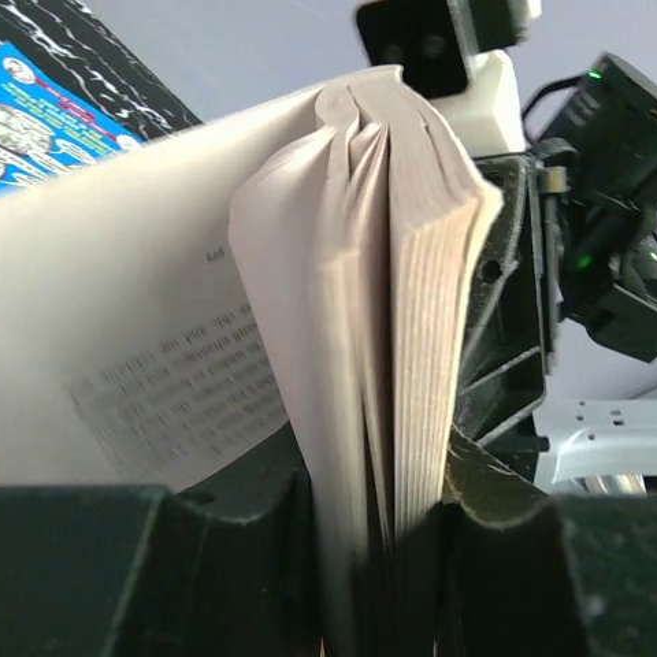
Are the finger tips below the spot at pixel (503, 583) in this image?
no
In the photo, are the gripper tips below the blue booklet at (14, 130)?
yes
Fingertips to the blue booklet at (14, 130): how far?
approx. 39.4 centimeters
